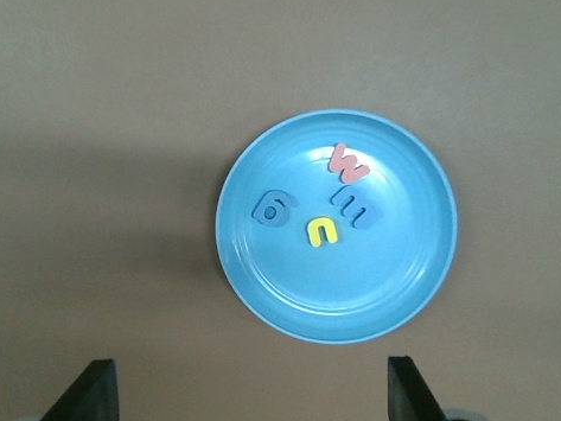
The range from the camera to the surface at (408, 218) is 0.39 m.
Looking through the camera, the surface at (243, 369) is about 0.43 m away.
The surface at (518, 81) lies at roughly 0.37 m from the camera.
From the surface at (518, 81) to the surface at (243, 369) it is 0.35 m.
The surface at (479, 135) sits 0.38 m from the camera.
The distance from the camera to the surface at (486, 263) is 0.40 m.
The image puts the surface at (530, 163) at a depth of 0.38 m.
